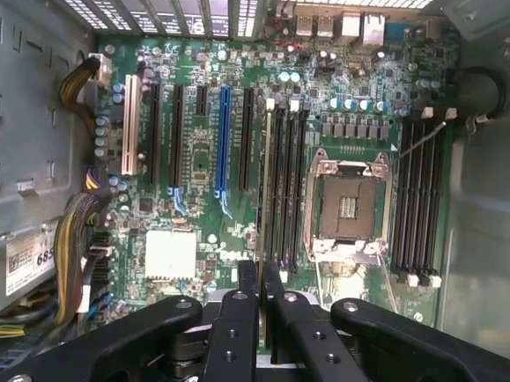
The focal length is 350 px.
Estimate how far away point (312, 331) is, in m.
0.087
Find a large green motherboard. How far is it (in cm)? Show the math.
Location: (195, 210)
Opposite edges: (101, 170), (398, 174)
Size in pixels = √((398 − 101)² + (174 − 170)²) = 297 px
Actual size ≈ 26.2 cm
Depth = focal length × actual size ÷ size in pixels = 350 × 26.2 ÷ 297 = 30.9 cm
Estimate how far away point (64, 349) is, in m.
0.080
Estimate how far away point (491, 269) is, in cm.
26.5
